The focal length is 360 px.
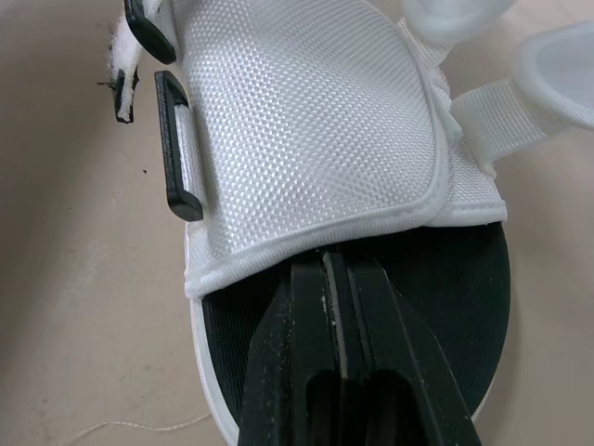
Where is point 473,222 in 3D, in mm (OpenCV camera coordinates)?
(53, -1, 107)

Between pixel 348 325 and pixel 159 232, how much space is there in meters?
0.095

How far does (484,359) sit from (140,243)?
123 millimetres

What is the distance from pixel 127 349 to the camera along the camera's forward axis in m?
0.111

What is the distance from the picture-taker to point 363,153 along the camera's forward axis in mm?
92

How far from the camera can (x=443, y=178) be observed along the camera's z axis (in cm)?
10.2

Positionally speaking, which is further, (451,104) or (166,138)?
(451,104)

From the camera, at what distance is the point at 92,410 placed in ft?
0.332

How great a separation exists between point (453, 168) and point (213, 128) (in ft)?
0.236

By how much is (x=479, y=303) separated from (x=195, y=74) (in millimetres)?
113

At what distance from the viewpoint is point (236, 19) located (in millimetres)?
98

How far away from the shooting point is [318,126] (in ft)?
0.302

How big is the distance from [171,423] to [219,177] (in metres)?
0.071

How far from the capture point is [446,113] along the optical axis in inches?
4.56

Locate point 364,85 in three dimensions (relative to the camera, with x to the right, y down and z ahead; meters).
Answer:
(0.019, -0.041, 0.105)

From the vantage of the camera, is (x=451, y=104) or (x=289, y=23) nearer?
(x=289, y=23)

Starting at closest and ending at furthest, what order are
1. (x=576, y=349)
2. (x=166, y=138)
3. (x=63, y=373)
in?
(x=166, y=138) < (x=63, y=373) < (x=576, y=349)

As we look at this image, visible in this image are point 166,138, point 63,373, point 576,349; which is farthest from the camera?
point 576,349

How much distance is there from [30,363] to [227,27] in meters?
0.113

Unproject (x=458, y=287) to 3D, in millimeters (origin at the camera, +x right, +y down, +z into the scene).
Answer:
(53, 21, 118)

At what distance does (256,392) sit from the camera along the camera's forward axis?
54 mm

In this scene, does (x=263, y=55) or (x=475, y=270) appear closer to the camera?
(x=263, y=55)

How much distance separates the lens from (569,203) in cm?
16.7
